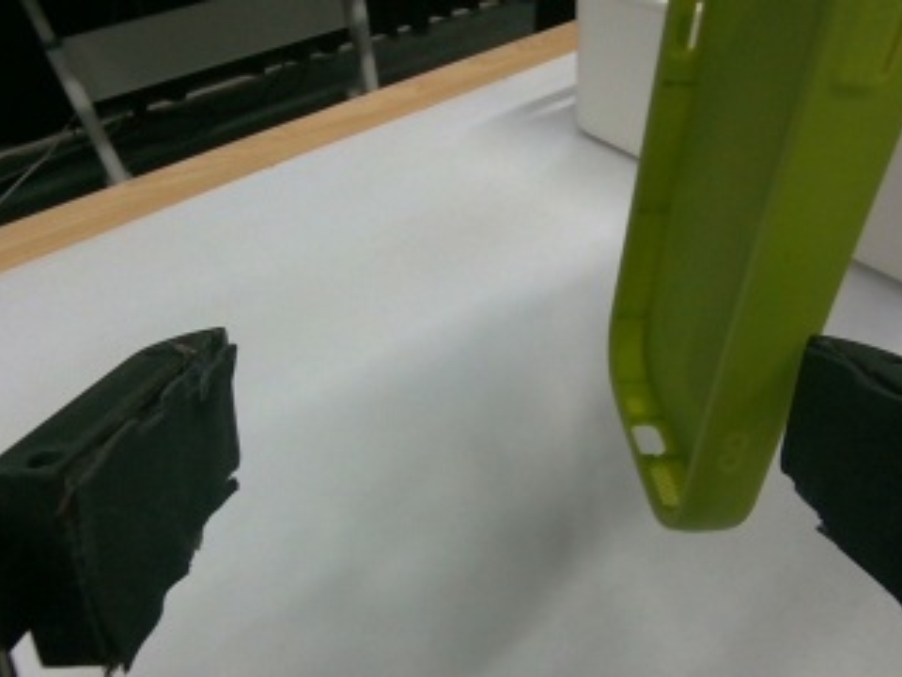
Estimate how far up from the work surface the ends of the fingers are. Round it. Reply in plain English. The tool tip's height over the work surface is 0.11 m.
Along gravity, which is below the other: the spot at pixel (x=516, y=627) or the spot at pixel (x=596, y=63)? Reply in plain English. The one that's lower is the spot at pixel (x=516, y=627).
